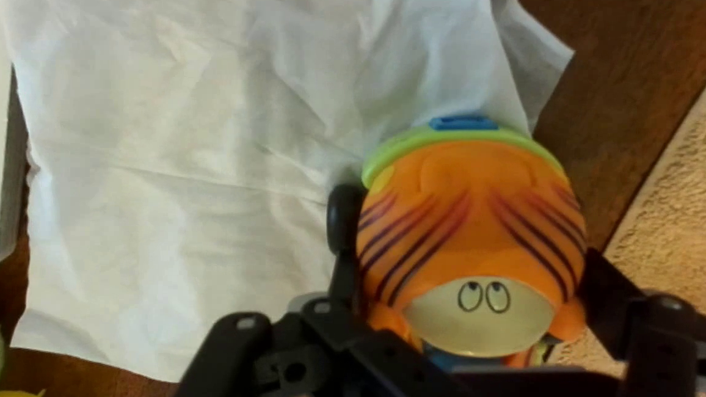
Query: Would you mind estimating how wide the car toy at pixel (471, 226) is?
Result: 70 mm.
